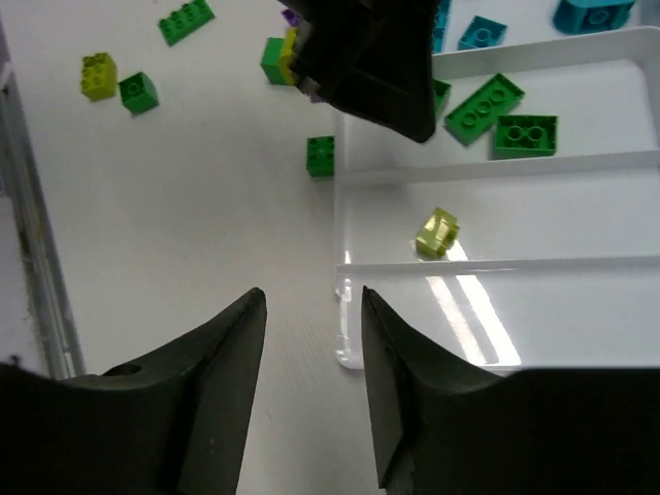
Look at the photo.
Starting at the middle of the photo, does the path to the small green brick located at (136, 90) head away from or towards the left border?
towards
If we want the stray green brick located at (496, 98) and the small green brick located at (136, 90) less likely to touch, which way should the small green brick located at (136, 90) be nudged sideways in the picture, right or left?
left
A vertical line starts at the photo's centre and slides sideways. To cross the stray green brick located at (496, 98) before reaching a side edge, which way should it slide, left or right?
right
